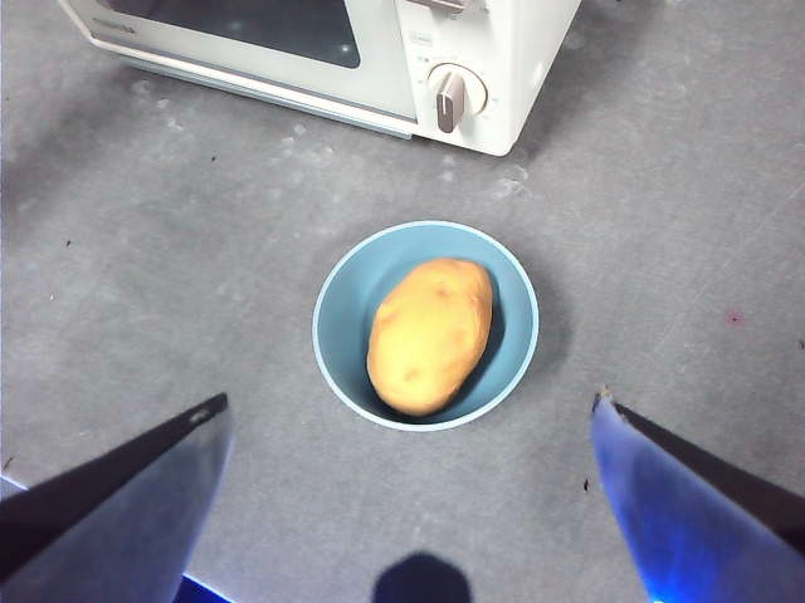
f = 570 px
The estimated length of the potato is 9.1 centimeters.
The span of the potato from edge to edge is 6.5 centimeters.
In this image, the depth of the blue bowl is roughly 32.6 centimeters.
